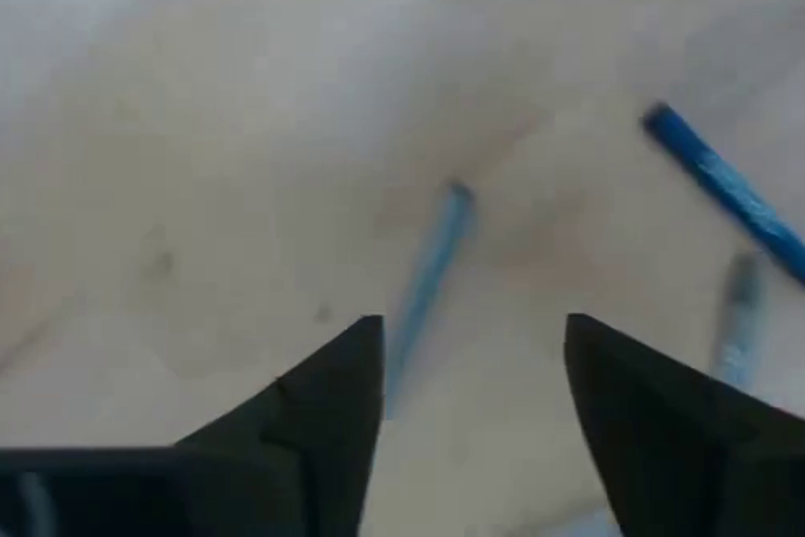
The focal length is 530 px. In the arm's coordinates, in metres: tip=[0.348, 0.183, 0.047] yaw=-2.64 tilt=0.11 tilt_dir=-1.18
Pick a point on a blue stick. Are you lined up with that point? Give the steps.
Blue stick: pixel (744, 203)
Going straight down, the gripper lands at: (461, 272)
Gap right in the picture ≈ 0.082 m
Gap up in the picture ≈ 0.021 m
Picture right, in the arm's axes = (cos(yaw), sin(yaw)) = (cos(-2.64), sin(-2.64)) = (-0.877, -0.481)
Picture up, in the arm's axes = (-sin(yaw), cos(yaw)) = (0.481, -0.877)
Move = gap right × picture right + gap up × picture up = 0.082 × (-0.877, -0.481) + 0.021 × (0.481, -0.877) = (-0.062, -0.058) m
Goal = tip + move = (0.348, 0.183) + (-0.062, -0.058) = (0.286, 0.125) m
Distance to move = √((-0.062)² + (-0.058)²) = 0.085 m
Lined up (within 0.02 m)? 0.085 ≥ 0.02, so no
